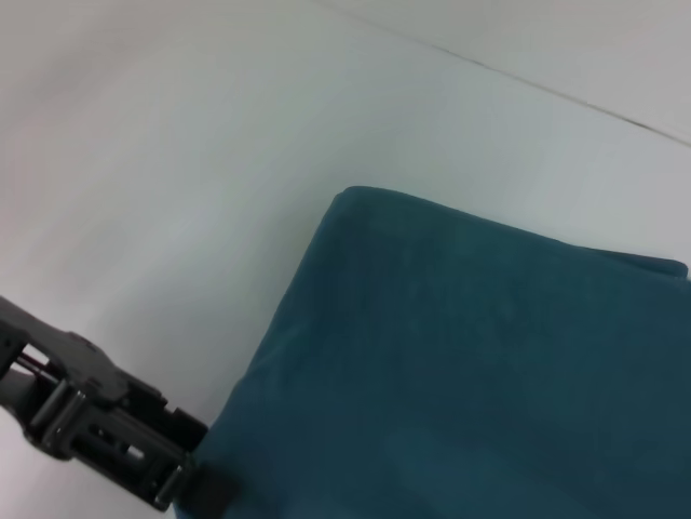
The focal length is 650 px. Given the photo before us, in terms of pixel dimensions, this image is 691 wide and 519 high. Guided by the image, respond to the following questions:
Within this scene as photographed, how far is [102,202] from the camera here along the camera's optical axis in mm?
410

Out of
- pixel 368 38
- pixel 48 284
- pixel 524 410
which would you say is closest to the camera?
pixel 524 410

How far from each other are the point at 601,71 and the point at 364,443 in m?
0.28

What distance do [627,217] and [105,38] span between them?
39.3 cm

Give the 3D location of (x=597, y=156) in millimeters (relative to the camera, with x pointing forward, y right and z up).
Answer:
(388, 144, 62)

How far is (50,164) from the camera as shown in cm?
43.3

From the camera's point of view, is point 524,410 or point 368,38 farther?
point 368,38

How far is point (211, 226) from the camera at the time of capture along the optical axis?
0.39 m

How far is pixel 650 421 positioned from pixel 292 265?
7.70 inches

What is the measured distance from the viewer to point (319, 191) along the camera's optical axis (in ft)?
1.30

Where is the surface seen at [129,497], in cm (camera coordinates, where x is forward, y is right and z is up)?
(30.6, -10.3, -11.0)

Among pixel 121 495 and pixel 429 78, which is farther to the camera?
pixel 429 78

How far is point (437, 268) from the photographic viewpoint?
0.35m

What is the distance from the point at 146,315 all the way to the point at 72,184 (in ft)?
0.39

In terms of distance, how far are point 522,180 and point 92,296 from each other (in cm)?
25.6

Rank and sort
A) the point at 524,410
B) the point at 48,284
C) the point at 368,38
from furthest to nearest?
1. the point at 368,38
2. the point at 48,284
3. the point at 524,410

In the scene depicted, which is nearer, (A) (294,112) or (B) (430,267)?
(B) (430,267)

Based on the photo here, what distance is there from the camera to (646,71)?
41.9cm

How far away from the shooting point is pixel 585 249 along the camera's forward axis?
1.152ft

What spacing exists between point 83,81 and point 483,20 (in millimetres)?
288

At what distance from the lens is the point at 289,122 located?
430 millimetres

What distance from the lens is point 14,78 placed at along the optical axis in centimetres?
48.6

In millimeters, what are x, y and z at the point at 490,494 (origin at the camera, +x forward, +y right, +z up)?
(284, 60, -100)
